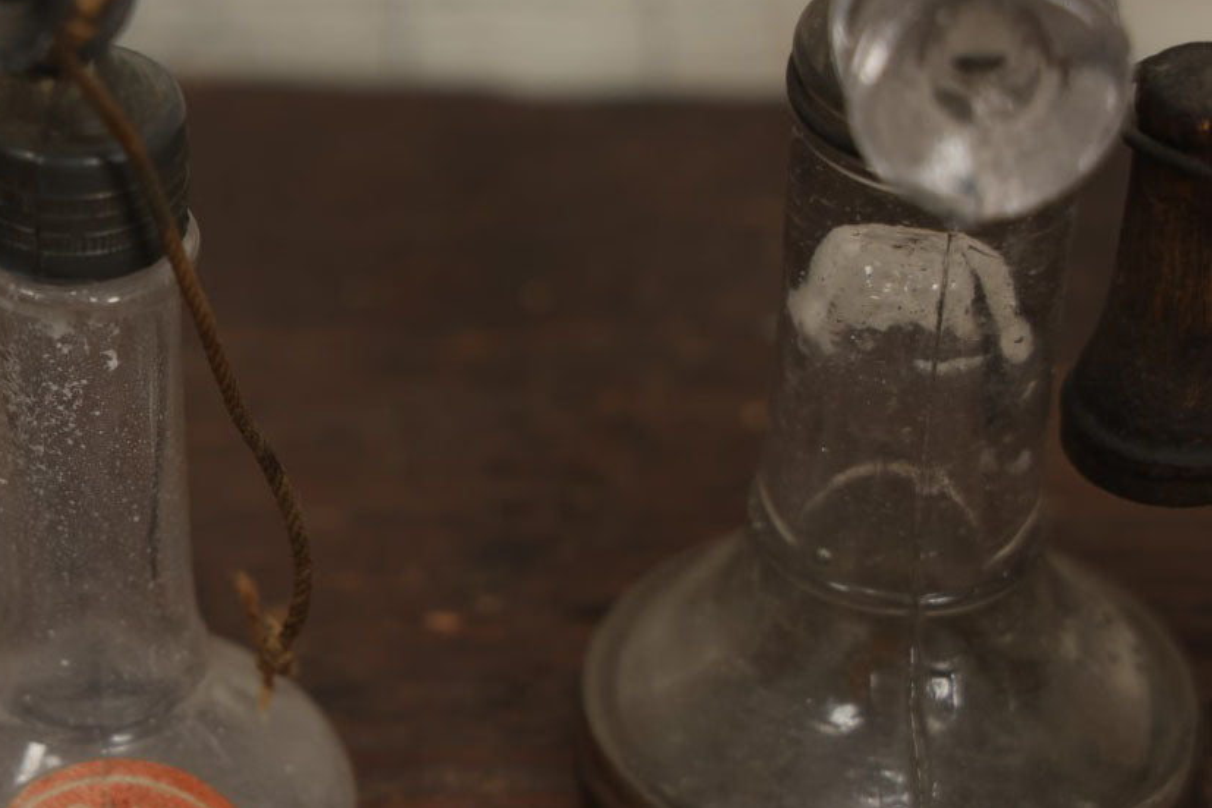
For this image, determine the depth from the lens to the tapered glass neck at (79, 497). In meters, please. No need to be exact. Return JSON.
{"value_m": 0.39}

